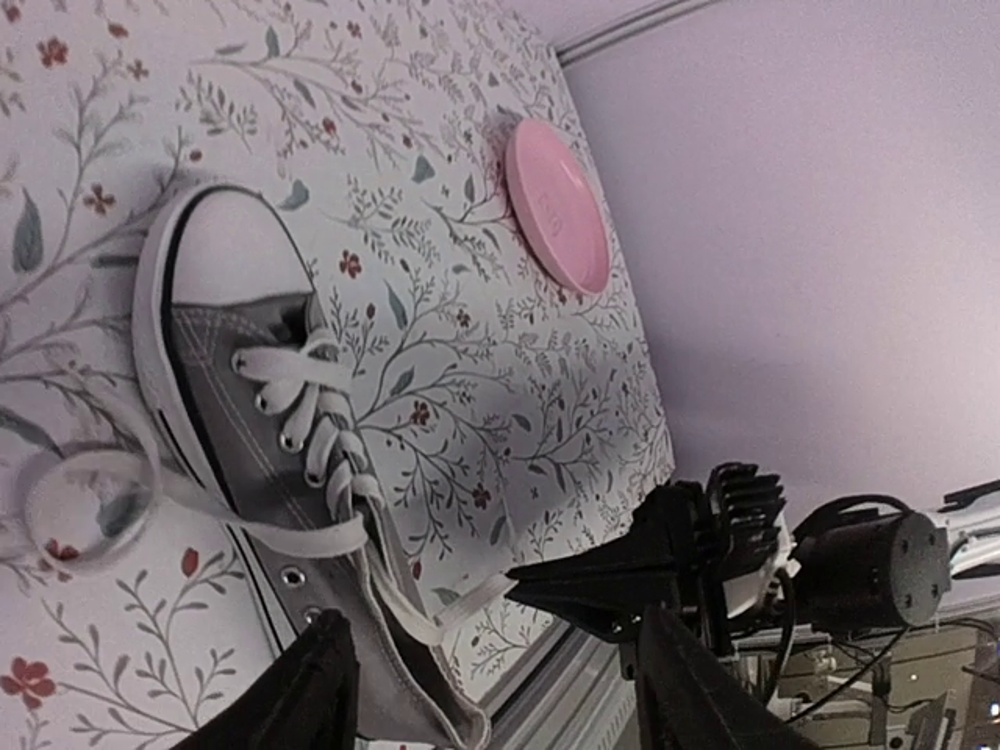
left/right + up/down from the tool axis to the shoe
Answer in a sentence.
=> Centering the claw on the shoe means moving it 3.6 inches to the left and 0.4 inches up.
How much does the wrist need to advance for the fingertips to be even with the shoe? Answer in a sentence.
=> The along-axis distance from the fingertips to the shoe works out to 3.5 inches.
